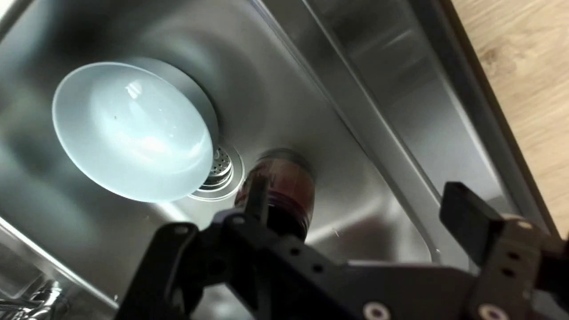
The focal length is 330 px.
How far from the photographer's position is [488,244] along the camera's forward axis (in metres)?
0.125

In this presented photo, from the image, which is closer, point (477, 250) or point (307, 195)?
point (477, 250)

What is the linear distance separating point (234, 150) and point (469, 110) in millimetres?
291

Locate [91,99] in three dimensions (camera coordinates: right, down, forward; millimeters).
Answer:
(-238, -75, 397)

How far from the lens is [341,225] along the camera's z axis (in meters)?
0.470

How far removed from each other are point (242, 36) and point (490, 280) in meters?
0.336

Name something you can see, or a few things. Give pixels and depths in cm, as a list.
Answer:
- smooth pale bowl (134,134): 43.6 cm
- brown cup (288,181): 38.4 cm
- drain (224,165): 45.4 cm
- sink (249,89): 38.7 cm

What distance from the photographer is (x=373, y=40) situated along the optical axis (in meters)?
0.209

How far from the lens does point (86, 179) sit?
45.2 cm

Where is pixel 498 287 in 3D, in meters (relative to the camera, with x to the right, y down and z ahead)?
(0.050, 0.030, 0.078)

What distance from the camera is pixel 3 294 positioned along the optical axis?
40.0 centimetres

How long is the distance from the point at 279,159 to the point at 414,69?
23.6 centimetres

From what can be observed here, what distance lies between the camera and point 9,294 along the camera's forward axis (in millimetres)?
401

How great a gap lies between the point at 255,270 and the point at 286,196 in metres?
0.259

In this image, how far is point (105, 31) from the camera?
1.141 feet

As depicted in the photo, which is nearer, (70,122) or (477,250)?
(477,250)

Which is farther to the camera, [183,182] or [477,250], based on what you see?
[183,182]

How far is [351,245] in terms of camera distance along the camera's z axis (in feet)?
1.580
